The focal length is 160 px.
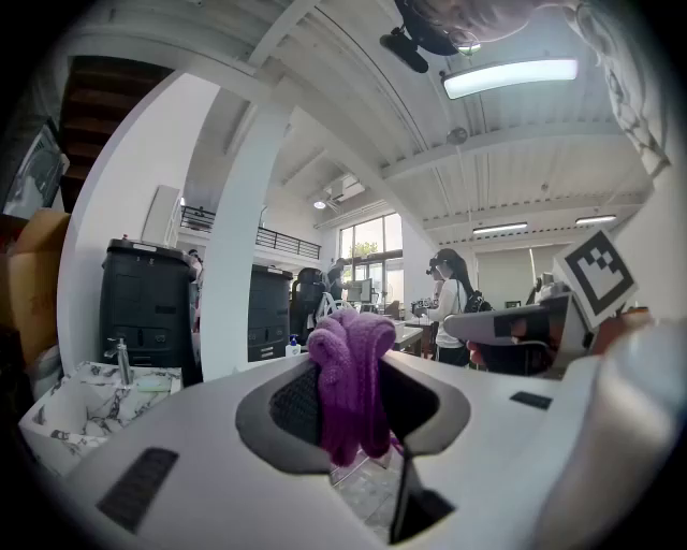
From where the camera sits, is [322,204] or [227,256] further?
[322,204]

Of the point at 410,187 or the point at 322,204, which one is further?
the point at 322,204

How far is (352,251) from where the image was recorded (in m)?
6.87

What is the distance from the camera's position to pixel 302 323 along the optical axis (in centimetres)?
167.7

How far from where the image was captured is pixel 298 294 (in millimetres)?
1638

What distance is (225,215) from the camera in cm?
62.1

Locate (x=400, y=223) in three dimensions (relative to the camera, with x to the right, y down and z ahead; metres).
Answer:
(1.873, -1.675, 5.235)

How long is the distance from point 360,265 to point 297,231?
10.281 ft

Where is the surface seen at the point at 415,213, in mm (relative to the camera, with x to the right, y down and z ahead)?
(1409, -1207, 3008)

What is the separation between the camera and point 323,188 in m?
5.95

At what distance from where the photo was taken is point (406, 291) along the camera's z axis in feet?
16.51

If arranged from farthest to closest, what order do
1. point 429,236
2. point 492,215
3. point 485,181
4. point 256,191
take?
point 429,236, point 492,215, point 485,181, point 256,191

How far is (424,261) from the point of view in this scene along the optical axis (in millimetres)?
4672

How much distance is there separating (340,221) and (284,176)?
10.000ft

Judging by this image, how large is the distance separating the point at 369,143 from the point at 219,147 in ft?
17.56

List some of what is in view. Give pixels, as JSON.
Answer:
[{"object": "cloth", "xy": [353, 371]}]

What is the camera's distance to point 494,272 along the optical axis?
3838 millimetres

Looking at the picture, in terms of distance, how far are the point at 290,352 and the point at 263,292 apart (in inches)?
20.06
